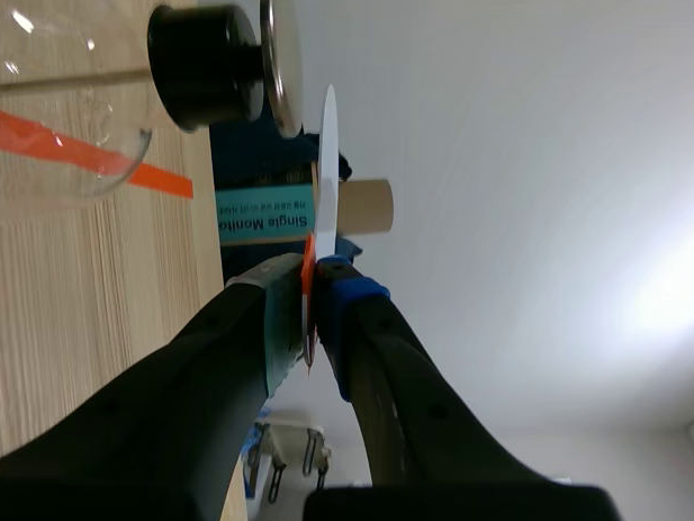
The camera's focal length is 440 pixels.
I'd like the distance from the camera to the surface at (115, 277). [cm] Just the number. 29.5
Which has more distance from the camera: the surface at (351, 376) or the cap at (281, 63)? cap at (281, 63)
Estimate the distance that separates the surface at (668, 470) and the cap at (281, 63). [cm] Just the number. 275.6
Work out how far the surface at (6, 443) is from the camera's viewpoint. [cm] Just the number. 20.3
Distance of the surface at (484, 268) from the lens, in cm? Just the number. 132.4
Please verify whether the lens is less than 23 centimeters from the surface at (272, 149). no
